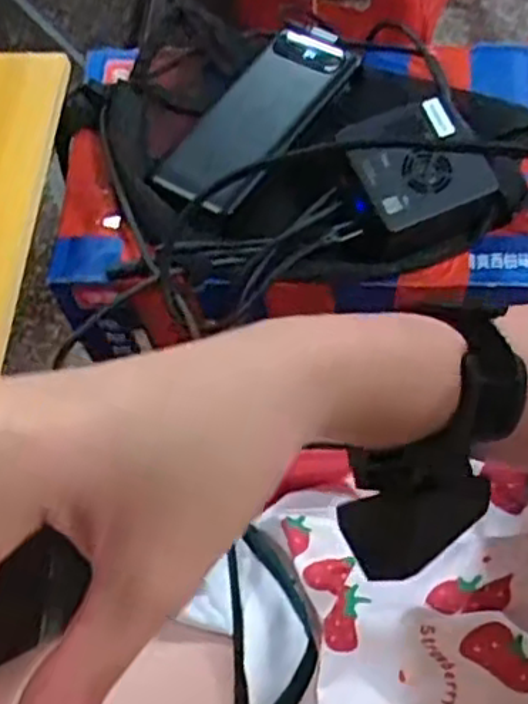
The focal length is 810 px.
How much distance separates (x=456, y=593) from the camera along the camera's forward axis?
1.156 ft

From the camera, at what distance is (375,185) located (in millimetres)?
488

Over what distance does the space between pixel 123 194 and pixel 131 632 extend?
1.298ft

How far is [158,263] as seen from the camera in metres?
0.53

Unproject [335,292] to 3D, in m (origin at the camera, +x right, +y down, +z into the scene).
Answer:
(0.046, -0.038, 0.518)

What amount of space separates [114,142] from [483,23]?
3.224 feet

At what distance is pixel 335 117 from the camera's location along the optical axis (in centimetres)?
57.5

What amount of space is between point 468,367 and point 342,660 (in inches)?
6.37

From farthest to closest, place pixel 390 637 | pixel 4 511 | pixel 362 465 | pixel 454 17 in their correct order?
pixel 454 17 → pixel 390 637 → pixel 362 465 → pixel 4 511

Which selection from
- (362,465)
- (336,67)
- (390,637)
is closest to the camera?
(362,465)

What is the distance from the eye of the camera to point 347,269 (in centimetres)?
52.2

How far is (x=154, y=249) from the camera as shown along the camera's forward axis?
53.0 cm

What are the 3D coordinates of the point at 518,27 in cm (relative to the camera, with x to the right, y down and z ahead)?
(42.9, -54.5, 136.2)

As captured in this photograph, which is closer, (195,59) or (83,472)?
(83,472)

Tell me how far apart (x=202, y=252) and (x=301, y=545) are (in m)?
0.20

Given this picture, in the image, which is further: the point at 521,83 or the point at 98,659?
the point at 521,83

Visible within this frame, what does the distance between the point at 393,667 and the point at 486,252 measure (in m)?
0.28

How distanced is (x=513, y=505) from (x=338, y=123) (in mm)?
304

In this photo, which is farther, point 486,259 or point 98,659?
point 486,259

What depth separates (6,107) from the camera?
53.7 cm

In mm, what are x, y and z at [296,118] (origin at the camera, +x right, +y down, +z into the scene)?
(24, -162, 575)

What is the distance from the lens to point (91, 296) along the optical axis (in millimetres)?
561

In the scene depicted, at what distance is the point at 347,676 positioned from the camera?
0.35 m
